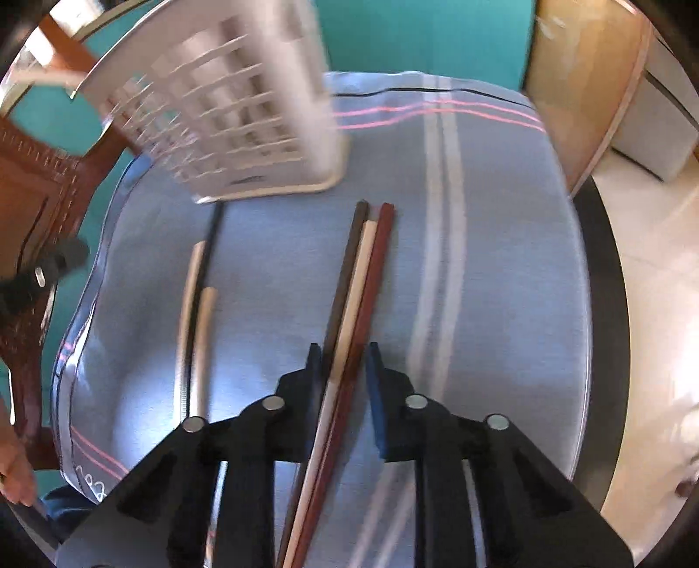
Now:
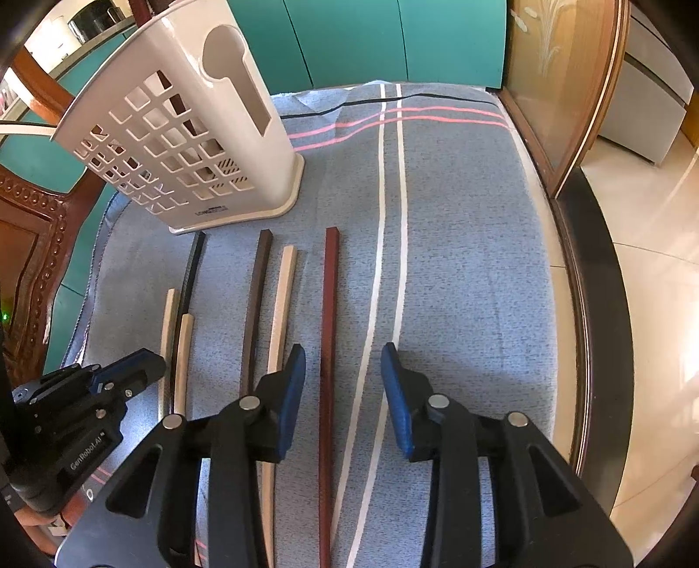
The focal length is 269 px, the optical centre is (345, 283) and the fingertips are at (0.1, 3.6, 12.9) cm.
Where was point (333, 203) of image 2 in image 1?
[378, 184]
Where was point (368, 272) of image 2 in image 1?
[417, 254]
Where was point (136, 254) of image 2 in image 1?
[154, 224]
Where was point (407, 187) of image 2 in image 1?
[458, 174]
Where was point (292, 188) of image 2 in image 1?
[337, 164]
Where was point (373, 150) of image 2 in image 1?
[420, 136]
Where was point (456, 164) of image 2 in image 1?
[502, 160]
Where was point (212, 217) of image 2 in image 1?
[248, 188]
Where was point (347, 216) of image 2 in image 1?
[393, 198]
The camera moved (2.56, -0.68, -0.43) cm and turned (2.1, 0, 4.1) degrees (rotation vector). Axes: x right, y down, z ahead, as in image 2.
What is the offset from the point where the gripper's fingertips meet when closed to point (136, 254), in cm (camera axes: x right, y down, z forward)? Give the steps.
In image 1: (154, 224)
Lens distortion: too large to triangulate
Depth by eye ≈ 20.3 cm
Right of the camera ≈ -20.4 cm
Down from the camera ≈ -2.9 cm
Offset = (right, down, depth) − fingertips = (-20.4, -2.9, 20.3) − (0.1, 3.6, 12.9) = (-20.5, -6.5, 7.4) cm
Between the fingers? no
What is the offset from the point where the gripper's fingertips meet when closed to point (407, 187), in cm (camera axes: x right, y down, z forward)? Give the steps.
In image 1: (458, 174)
Lens distortion: too large to triangulate
Depth by eye ≈ 14.9 cm
Right of the camera ≈ 3.7 cm
Down from the camera ≈ -5.7 cm
Offset = (right, down, depth) − fingertips = (3.7, -5.7, 14.9) − (0.1, 3.6, 12.9) = (3.6, -9.3, 2.0) cm
Between the fingers? no
